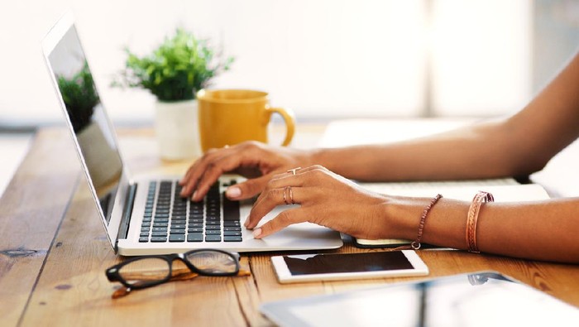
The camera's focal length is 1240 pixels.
**Question:** From the camera's point of view, is the laptop keyboard or the yellow mug farther away?
A: the laptop keyboard
B: the yellow mug
**Answer:** B

**Question:** Is the distance from the camera to the smartphone smaller than the distance from the camera to the spot at (x=227, y=138)?
A: No
B: Yes
**Answer:** B

**Question:** What is the range offset of the spot at (x=17, y=188) behind the eyeglasses seen at (x=168, y=272)?
A: 0.36 m
B: 0.12 m
C: 0.21 m
**Answer:** A

**Question:** Give me the range from the camera to the bangle seen at (x=475, y=218).
A: 1.99 m
B: 1.19 m
C: 0.42 m
D: 0.71 m
**Answer:** B

**Question:** I need the actual distance from the laptop keyboard seen at (x=189, y=216) to the smartphone seen at (x=347, y=266), not the on-screen one.
A: 0.35 m
B: 0.22 m
**Answer:** B

